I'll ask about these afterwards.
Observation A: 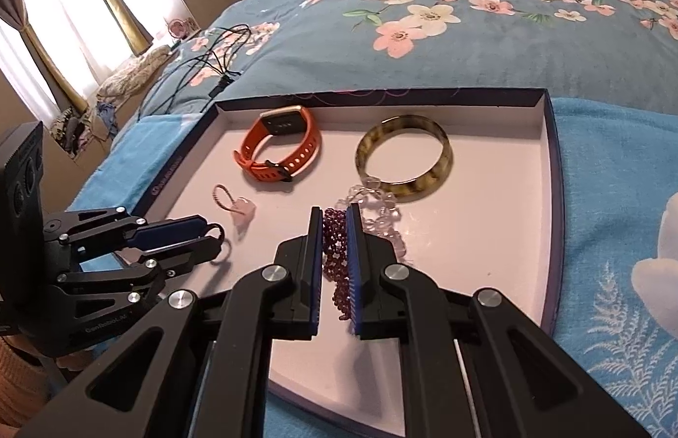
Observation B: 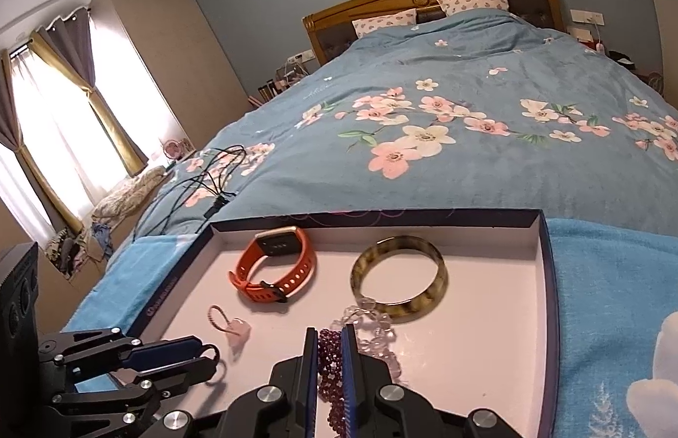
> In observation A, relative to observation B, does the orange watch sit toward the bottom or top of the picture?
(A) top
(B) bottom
A
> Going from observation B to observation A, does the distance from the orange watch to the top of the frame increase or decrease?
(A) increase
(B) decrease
B
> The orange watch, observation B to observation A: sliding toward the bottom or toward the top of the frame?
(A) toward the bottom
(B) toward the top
B
